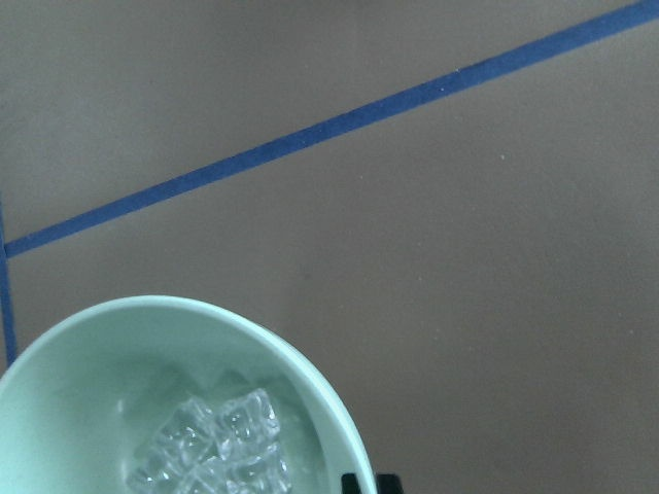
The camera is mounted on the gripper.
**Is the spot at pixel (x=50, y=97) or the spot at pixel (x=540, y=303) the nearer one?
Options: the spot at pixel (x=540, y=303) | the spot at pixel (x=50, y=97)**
the spot at pixel (x=540, y=303)

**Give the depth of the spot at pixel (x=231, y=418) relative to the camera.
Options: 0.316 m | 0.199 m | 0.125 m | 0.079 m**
0.199 m

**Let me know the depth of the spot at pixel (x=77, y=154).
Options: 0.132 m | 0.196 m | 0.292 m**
0.292 m

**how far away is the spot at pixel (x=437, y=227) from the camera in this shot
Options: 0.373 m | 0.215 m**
0.215 m

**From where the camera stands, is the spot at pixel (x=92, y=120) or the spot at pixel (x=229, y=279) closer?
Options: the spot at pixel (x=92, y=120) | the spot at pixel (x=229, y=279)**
the spot at pixel (x=229, y=279)

